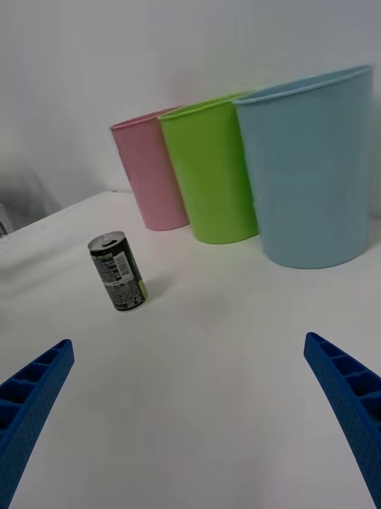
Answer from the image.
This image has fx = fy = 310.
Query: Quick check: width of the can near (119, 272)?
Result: 5.1 centimetres
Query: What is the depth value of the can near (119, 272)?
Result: 41.2 centimetres
